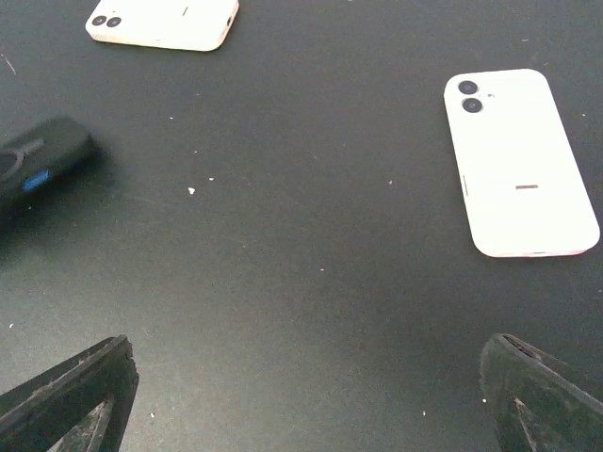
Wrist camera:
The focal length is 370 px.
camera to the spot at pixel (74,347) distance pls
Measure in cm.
25.3 centimeters, roughly.
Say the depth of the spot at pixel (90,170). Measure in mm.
Roughly 312 millimeters.
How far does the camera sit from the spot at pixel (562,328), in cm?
About 22.1 centimeters from the camera.
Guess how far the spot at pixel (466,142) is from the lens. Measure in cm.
The depth is 26.7 centimeters.
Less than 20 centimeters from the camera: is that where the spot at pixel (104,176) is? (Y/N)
N
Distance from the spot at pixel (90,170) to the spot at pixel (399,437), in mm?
Just about 306 millimeters.
